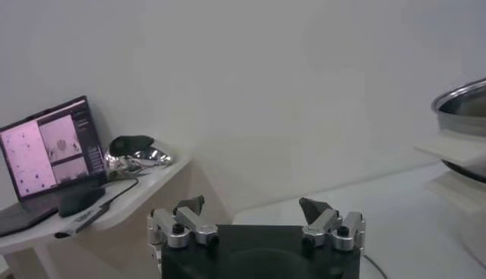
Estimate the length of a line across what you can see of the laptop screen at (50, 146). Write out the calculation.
True size: about 23.1 cm
Opposite edges: (40, 112), (62, 183)
Size in the image = sqrt((62 - 40)^2 + (183 - 112)^2) = 74 px
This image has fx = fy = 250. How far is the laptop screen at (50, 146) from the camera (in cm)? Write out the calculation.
Depth = focal length * true size / size in the image = 250 * 23.1 / 74 = 78.0 cm
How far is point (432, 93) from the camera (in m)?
0.591
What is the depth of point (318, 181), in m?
0.684
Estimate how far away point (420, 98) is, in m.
0.597
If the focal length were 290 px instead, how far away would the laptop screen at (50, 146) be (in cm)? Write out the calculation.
Depth = focal length * true size / size in the image = 290 * 23.1 / 74 = 90.5 cm
